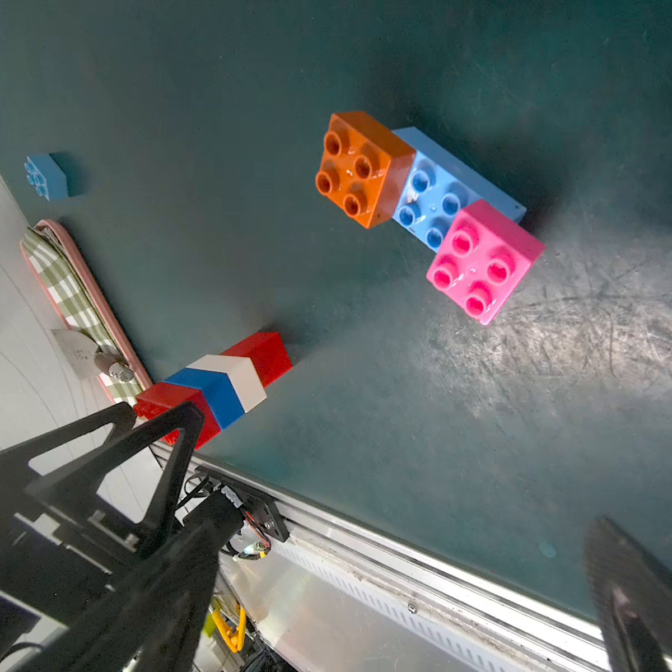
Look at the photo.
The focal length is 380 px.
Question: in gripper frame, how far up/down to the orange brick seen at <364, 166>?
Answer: 7.6 centimetres up

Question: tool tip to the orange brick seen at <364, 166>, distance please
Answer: approximately 12.8 centimetres

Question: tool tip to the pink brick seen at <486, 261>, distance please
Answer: approximately 9.5 centimetres

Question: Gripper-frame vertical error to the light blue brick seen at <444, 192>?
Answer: 6.6 centimetres up

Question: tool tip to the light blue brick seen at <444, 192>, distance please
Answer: approximately 12.6 centimetres

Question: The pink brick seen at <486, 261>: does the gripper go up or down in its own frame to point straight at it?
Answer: up

